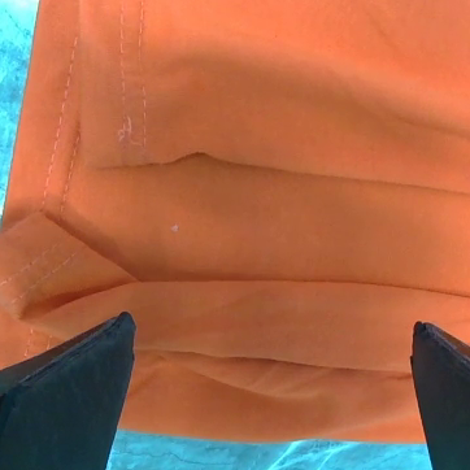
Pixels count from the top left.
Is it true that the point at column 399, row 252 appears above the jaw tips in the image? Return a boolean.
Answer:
True
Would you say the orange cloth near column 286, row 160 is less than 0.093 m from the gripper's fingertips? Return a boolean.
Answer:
True
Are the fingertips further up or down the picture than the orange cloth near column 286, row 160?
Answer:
Down
